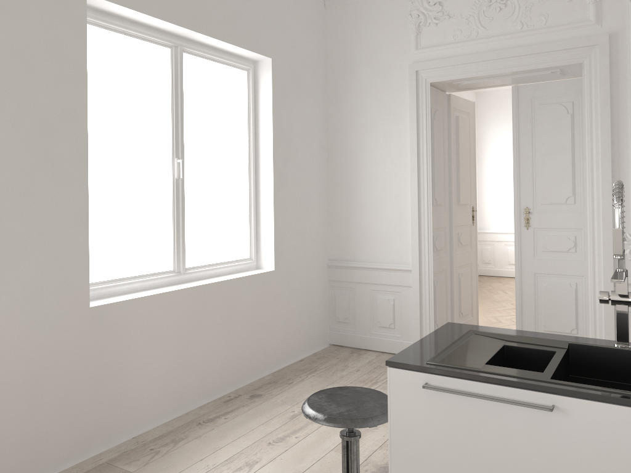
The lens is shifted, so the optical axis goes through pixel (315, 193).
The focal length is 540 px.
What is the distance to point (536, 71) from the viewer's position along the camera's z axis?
4463 mm

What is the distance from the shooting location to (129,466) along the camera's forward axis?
291cm

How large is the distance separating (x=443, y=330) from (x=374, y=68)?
334 centimetres

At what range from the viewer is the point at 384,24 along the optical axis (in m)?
4.99

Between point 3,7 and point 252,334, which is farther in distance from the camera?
point 252,334

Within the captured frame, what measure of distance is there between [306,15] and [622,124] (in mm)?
2789

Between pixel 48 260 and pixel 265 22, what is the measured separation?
2.60 metres

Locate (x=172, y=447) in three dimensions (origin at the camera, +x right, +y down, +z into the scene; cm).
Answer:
(-82, 146, 312)

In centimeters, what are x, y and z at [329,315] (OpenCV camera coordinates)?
(14, 119, 528)

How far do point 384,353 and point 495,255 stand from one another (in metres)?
5.26

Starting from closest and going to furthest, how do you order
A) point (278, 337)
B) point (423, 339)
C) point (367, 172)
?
point (423, 339)
point (278, 337)
point (367, 172)

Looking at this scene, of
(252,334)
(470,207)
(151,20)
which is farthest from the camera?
(470,207)

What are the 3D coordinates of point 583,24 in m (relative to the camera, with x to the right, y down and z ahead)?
(2.01, -1.27, 4.09)

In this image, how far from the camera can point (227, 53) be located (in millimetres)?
4362

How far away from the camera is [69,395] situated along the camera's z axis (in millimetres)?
2944

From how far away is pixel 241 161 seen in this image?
4.60 m

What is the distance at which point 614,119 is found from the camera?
4.00 metres

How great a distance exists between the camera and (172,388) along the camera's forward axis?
3570 millimetres

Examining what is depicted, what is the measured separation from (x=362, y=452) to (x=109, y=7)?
2.99 meters

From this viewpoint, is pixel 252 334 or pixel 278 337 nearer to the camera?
pixel 252 334

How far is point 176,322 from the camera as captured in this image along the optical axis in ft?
11.8

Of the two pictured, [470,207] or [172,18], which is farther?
[470,207]

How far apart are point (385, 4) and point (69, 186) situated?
3.29 m
